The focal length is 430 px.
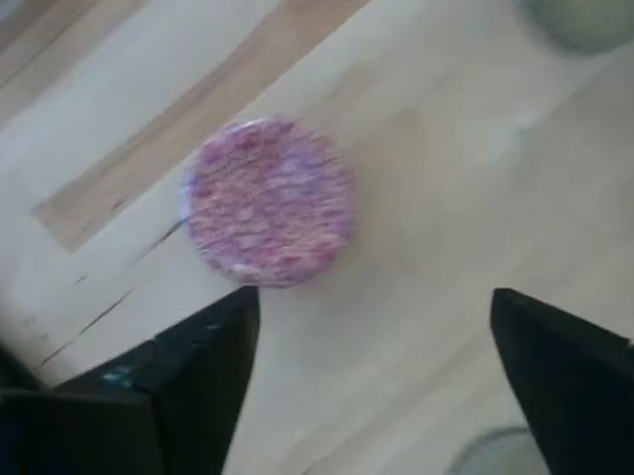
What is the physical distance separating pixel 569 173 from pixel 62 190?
22.5 cm

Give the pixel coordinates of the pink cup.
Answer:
(267, 199)

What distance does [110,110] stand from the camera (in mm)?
186

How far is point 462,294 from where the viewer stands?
19.5cm

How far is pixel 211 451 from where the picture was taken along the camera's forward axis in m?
0.08

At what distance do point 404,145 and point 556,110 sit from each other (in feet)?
0.23

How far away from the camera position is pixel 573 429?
73 mm

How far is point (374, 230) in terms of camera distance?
192mm

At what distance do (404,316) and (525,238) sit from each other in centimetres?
6.6

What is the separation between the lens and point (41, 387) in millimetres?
195

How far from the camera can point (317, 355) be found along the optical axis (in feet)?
0.65

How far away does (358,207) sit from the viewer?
19.1 cm

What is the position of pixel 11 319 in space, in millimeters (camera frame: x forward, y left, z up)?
(194, 135, -36)

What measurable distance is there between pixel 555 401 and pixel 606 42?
18.0 cm

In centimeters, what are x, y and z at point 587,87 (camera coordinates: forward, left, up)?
(18.6, -12.2, 6.8)
